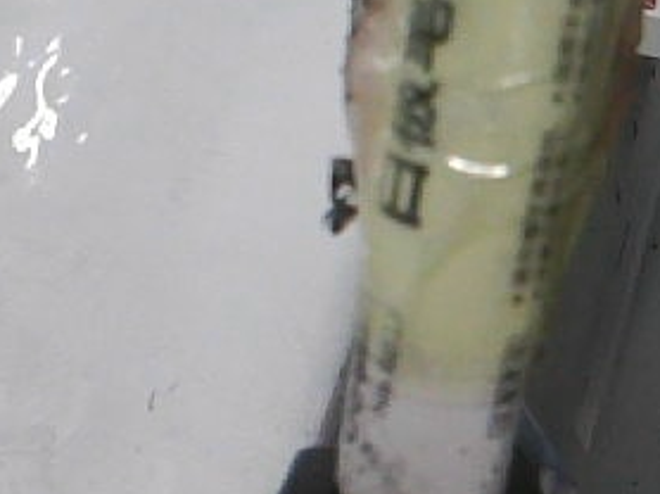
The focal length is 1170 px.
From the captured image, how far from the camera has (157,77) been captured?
0.607 ft

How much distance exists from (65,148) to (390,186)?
102 mm

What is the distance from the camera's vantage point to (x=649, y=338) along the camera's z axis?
1053 millimetres

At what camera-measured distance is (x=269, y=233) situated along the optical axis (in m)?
0.19

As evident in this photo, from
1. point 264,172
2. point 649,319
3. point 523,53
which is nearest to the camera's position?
point 523,53

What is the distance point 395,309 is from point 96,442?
0.315 feet

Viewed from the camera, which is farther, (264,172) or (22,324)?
(264,172)

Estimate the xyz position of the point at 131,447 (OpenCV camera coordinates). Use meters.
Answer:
(-0.029, 0.029, 0.176)

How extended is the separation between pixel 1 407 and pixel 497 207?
0.10m

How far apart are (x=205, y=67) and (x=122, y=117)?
0.02 m

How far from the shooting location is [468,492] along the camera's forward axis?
0.312 ft

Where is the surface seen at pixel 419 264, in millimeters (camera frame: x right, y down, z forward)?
(7, 1, 87)

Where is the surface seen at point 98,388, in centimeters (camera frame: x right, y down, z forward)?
(-3.4, 2.1, 17.5)

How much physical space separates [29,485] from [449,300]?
0.10m

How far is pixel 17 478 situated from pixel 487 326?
0.330 ft

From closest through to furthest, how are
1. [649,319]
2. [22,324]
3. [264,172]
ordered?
1. [22,324]
2. [264,172]
3. [649,319]

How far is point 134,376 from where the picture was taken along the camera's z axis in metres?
0.18

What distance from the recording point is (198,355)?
18.3cm

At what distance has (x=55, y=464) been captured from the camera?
0.17 meters

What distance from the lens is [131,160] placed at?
0.596 feet

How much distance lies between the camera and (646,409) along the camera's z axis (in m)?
1.03

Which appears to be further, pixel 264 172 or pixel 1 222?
pixel 264 172
